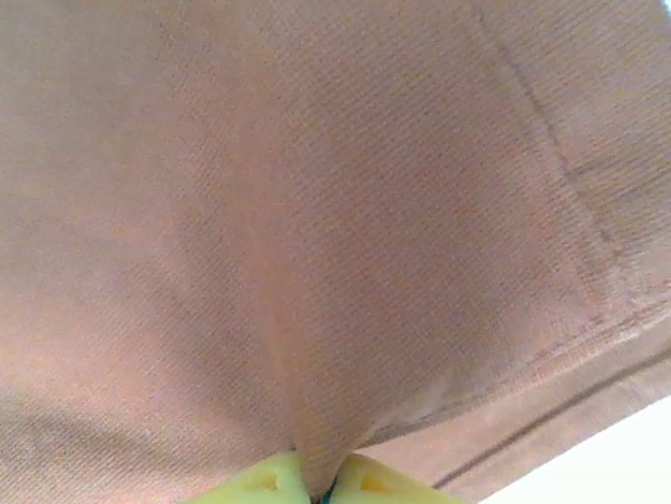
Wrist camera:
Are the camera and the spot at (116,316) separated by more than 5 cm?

Yes

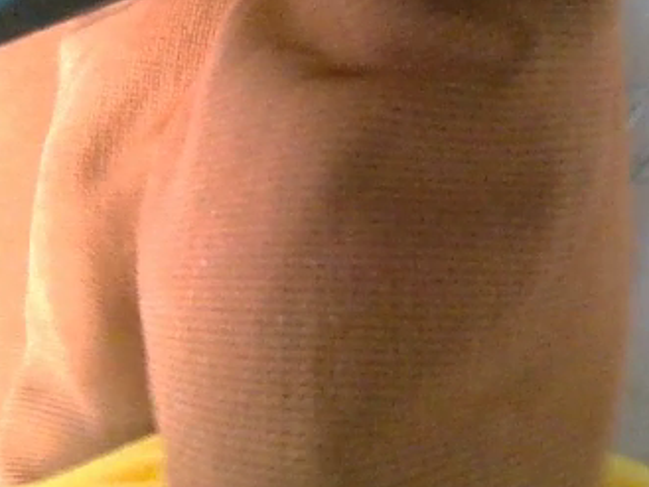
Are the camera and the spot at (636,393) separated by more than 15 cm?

No

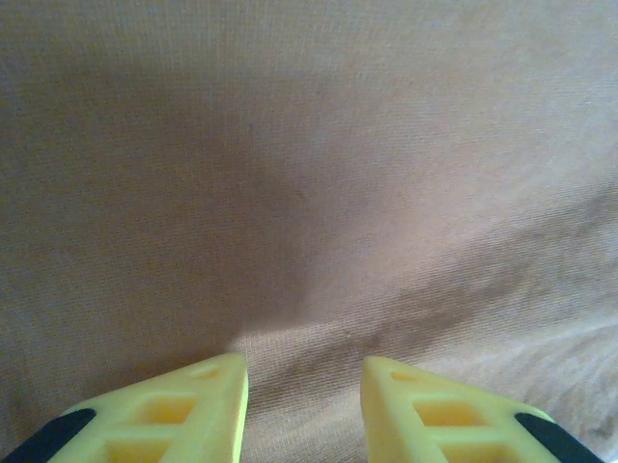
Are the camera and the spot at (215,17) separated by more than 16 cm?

No

